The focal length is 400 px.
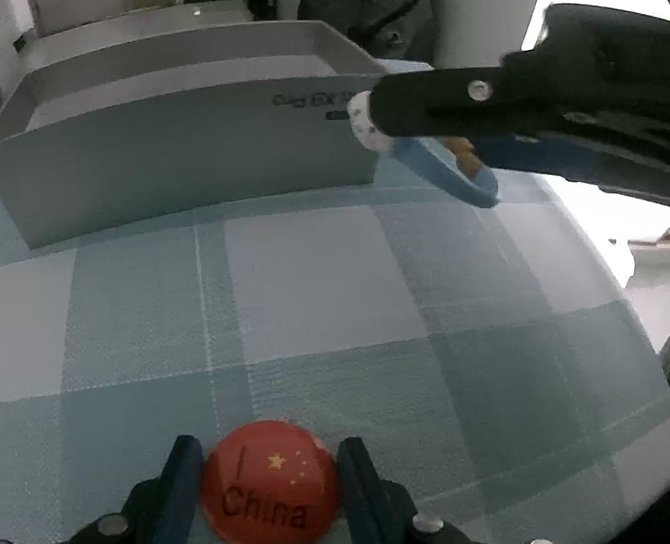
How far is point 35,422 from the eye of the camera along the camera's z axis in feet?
0.34

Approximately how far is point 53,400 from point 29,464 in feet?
0.09

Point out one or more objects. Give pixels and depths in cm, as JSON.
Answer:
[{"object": "table", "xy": [332, 324], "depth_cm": 15.1}]

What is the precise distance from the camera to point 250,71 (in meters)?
0.23

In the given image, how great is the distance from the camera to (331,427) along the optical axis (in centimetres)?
12.5

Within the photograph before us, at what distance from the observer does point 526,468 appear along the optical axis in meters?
0.12

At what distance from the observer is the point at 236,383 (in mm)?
129

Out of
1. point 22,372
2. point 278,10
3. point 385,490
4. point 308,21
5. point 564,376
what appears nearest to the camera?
point 385,490

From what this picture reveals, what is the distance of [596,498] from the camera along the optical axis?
0.391 feet

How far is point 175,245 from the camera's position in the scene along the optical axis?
0.541 ft

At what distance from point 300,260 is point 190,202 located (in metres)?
0.06

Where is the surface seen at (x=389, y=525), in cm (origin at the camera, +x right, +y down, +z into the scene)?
(1.4, 5.2, 7.2)

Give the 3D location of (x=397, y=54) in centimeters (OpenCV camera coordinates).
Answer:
(9.0, -28.6, 46.2)

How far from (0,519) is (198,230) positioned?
0.14m

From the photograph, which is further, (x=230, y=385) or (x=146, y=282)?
(x=146, y=282)

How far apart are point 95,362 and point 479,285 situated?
0.538 feet

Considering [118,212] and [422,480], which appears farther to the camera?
[118,212]

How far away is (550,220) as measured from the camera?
221mm
